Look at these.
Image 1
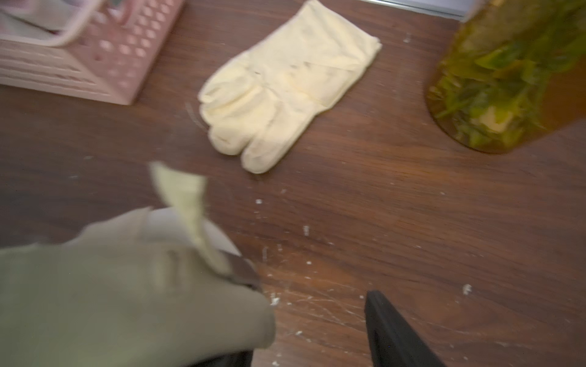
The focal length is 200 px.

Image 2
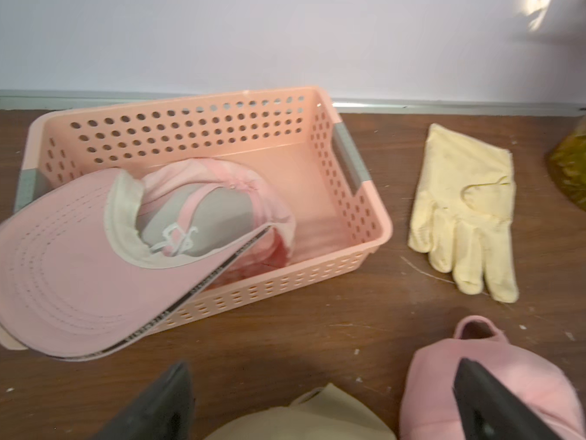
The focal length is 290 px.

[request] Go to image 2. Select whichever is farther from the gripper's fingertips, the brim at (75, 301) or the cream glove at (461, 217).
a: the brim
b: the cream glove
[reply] b
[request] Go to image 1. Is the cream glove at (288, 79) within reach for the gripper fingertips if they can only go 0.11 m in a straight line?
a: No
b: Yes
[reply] a
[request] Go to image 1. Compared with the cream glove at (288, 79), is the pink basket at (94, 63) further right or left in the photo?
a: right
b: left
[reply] b
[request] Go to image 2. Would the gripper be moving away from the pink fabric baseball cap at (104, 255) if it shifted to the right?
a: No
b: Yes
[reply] b
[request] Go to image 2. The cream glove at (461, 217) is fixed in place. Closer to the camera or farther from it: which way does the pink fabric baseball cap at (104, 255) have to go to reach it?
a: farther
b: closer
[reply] a
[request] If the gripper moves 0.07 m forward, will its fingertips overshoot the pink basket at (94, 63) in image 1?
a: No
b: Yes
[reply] a
